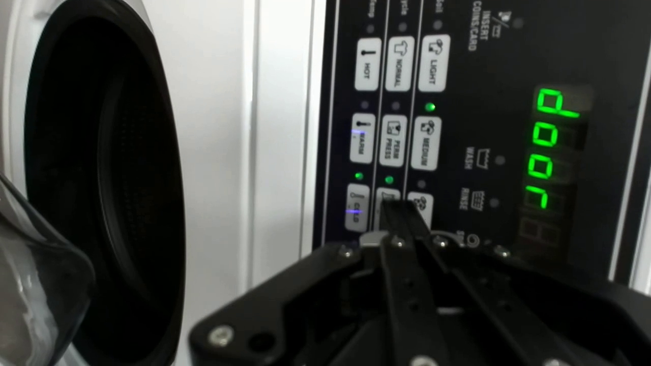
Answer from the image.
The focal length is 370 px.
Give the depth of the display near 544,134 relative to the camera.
Somewhere near 15.3 centimetres.
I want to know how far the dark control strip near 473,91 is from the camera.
I'd say 16.6 centimetres.
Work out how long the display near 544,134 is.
Approximately 6.5 centimetres.
